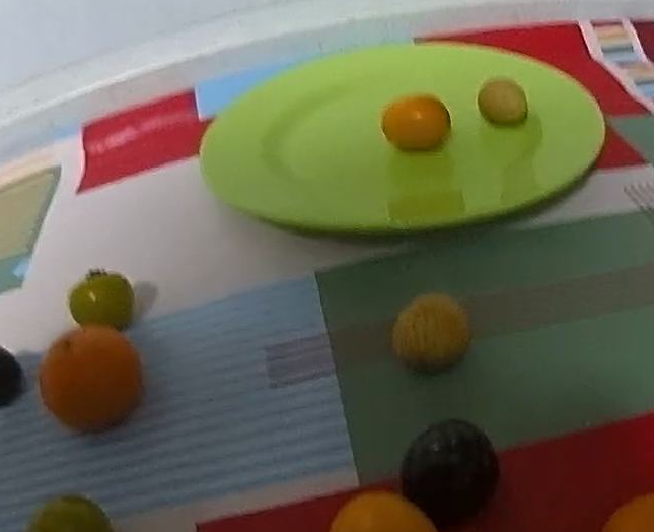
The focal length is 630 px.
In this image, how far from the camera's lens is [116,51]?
0.425 m

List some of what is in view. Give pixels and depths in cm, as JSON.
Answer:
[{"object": "small orange fruit", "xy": [416, 121], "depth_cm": 31.5}, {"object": "yellow textured fruit", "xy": [432, 332], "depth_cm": 20.9}, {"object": "small yellow-green fruit", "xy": [501, 102], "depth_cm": 33.1}, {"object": "green plate", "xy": [311, 159], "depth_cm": 34.1}]

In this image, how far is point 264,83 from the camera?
40.4 cm

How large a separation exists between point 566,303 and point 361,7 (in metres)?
0.286

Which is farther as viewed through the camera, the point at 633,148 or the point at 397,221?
the point at 633,148

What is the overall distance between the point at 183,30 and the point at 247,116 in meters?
0.108

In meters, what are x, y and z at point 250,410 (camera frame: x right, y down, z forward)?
(-0.028, 0.052, 0.220)

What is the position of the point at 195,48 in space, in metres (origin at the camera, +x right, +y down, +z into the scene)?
(-0.094, -0.159, 0.425)

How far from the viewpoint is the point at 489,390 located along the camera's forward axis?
208mm

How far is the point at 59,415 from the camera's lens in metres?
0.215

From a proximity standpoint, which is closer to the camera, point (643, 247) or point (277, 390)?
point (277, 390)

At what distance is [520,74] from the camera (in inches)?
14.53

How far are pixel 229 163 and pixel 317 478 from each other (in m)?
0.194

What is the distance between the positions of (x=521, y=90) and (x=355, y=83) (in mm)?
114

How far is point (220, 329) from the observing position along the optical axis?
257 millimetres

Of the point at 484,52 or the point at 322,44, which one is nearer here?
the point at 484,52

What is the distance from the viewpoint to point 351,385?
0.221 meters

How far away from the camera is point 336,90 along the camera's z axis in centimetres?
39.9
